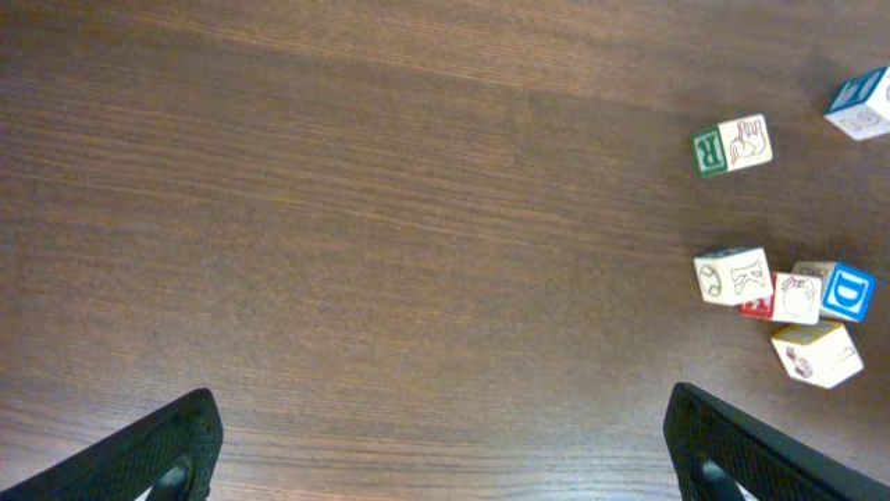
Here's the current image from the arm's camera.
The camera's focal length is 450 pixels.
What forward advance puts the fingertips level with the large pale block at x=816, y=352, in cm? 15.5 centimetres
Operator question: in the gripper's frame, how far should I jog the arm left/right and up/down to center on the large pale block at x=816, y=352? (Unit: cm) 23.5 centimetres right and 10.9 centimetres down
